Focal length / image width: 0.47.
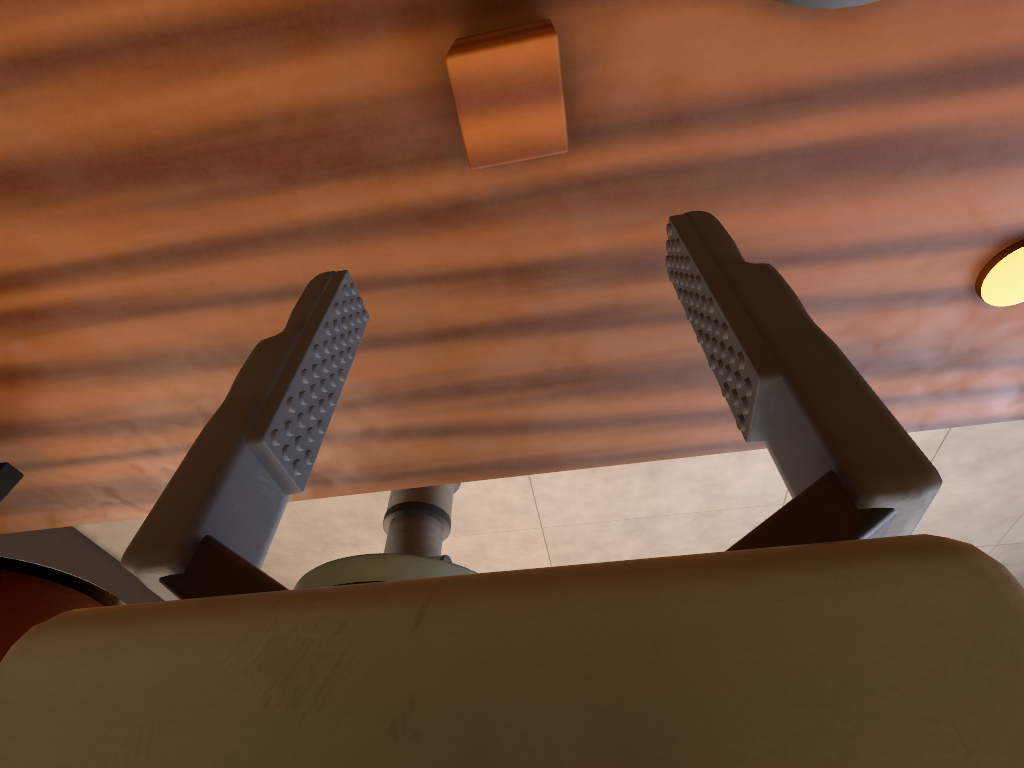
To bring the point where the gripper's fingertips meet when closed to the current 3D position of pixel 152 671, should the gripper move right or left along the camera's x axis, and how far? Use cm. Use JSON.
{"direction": "left", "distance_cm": 2.9}

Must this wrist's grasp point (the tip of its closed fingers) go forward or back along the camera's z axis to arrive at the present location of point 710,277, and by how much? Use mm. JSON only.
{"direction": "back", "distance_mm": 33}

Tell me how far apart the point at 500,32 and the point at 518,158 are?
0.059 m

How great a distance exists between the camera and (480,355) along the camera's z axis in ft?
1.288

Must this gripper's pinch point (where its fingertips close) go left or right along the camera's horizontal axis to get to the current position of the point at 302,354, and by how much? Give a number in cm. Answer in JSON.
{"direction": "left", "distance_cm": 4.2}

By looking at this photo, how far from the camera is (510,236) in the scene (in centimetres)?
32.8

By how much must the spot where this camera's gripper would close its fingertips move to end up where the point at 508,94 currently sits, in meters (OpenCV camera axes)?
(-0.001, -0.102, 0.098)

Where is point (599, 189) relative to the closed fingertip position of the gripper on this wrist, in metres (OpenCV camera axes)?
(0.054, -0.089, 0.176)

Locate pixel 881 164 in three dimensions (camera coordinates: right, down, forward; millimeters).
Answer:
(218, -129, 298)

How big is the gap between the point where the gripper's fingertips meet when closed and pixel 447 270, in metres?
0.222

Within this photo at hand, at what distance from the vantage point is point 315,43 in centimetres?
25.9

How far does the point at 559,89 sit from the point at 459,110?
4.7cm

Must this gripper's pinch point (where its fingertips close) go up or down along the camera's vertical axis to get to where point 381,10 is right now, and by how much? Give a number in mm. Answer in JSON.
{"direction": "up", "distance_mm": 155}

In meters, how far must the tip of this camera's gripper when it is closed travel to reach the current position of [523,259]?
0.214

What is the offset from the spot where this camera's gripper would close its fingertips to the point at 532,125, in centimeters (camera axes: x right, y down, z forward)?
(1.1, -9.2, 10.6)

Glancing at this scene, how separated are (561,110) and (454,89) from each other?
5.0 cm

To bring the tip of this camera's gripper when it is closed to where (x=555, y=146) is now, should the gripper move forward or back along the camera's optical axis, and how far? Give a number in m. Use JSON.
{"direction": "forward", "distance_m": 0.113}

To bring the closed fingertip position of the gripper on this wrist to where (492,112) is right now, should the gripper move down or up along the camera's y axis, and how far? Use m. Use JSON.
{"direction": "up", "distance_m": 0.096}

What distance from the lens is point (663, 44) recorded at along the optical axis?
0.849ft

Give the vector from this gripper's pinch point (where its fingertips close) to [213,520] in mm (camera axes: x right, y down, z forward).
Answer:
(-44, 50, -55)
